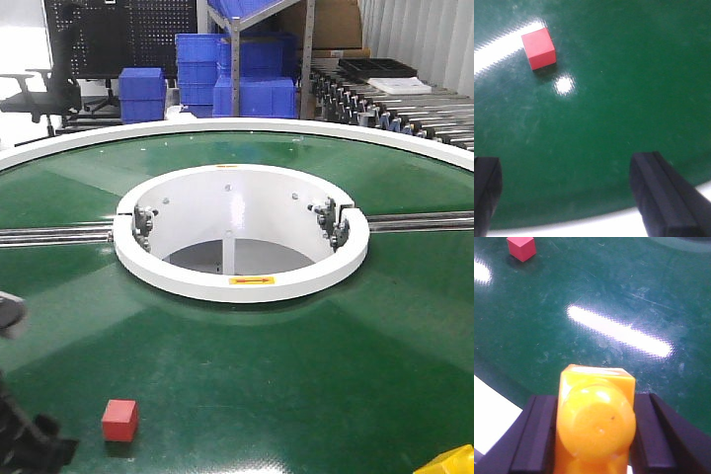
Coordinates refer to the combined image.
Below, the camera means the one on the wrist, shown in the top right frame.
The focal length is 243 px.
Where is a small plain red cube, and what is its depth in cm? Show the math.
Location: (538, 48)
Endpoints: (533, 31), (546, 66)
Apparent span = sqrt((546 - 533)^2 + (66 - 31)^2) = 37 px
Physical span: about 4.7 cm
Depth = focal length * physical span / apparent span = 243 * 4.7 / 37 = 30.9 cm
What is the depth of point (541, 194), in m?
0.28
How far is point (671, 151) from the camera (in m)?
0.29
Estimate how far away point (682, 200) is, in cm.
8.0
